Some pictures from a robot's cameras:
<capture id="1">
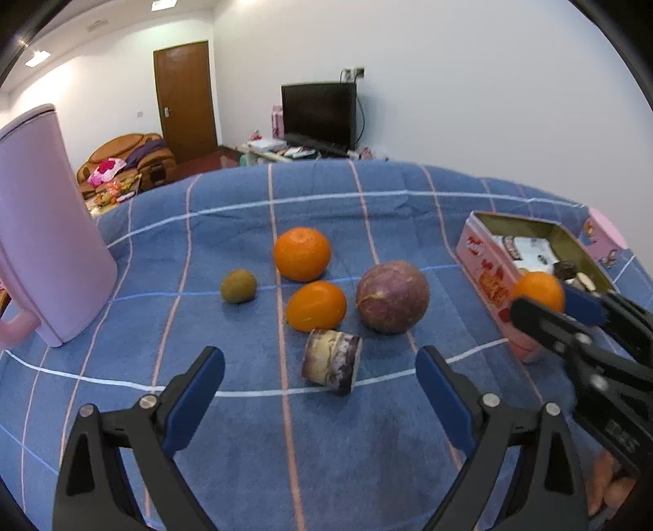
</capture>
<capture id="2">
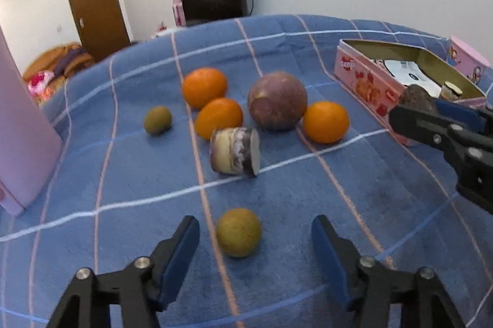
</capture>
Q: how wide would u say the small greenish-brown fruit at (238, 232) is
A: 0.025 m
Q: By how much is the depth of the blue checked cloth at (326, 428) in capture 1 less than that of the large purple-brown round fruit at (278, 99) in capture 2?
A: 0.033 m
